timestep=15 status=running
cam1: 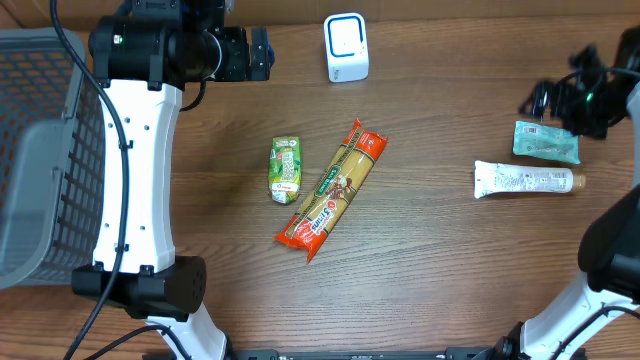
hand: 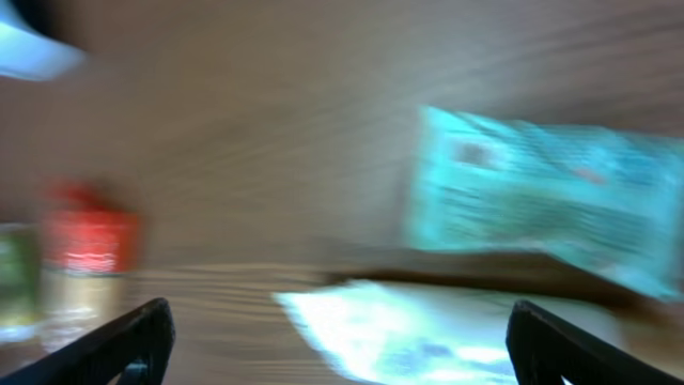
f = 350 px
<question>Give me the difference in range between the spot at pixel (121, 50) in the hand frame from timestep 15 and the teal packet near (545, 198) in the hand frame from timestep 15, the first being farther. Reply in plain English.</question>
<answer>Roughly 10.7 centimetres farther from the camera.</answer>
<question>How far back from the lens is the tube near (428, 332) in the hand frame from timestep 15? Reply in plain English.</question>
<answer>That's 22.1 centimetres.</answer>
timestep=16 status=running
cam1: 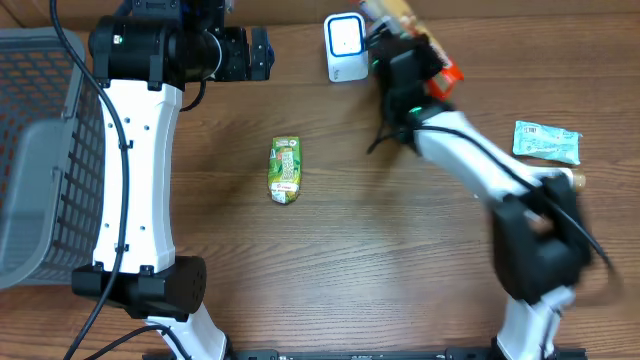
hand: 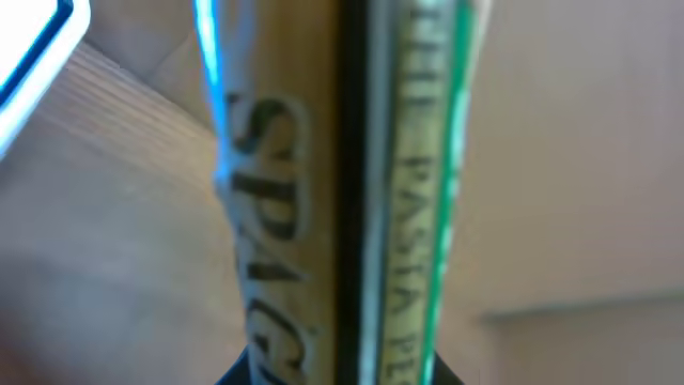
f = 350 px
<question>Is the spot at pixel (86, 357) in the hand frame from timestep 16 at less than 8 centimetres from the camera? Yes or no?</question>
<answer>no</answer>
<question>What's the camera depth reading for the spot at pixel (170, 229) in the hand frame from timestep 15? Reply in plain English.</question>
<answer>I'd estimate 32.6 centimetres.</answer>
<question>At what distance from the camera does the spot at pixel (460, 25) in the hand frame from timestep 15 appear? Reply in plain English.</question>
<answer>Close to 20.9 centimetres.</answer>
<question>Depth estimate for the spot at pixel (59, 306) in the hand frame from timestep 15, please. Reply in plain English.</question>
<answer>About 37.4 centimetres from the camera.</answer>
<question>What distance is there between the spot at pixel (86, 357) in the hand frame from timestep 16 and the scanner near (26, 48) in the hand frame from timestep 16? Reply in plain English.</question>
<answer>That's roughly 16.5 centimetres.</answer>
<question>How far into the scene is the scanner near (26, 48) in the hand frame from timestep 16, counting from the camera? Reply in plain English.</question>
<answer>Depth: 15.9 centimetres.</answer>
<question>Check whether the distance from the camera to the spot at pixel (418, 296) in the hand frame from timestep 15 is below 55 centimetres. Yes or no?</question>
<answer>yes</answer>
